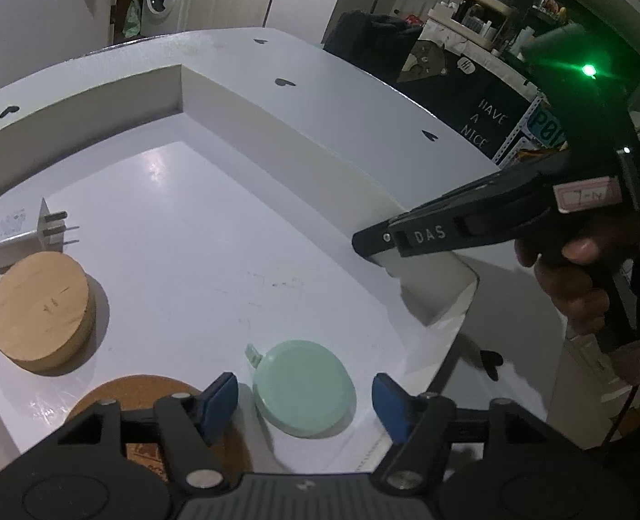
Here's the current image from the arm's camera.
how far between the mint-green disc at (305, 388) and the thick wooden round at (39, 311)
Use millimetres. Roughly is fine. 143 millimeters
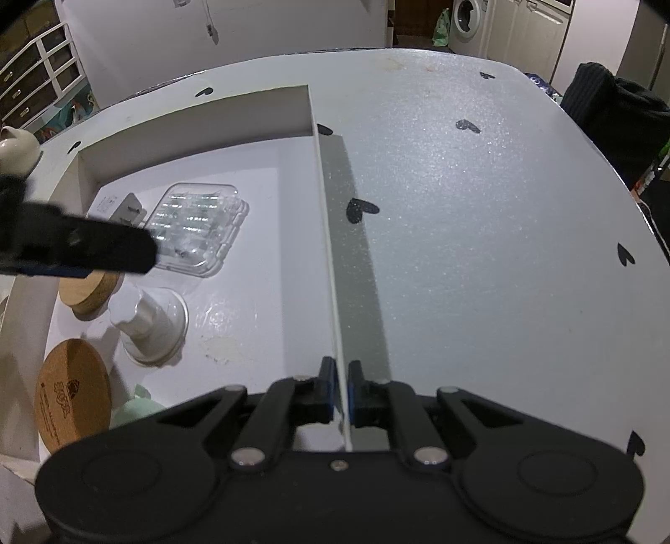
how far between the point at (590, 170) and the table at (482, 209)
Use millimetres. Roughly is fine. 195 millimeters
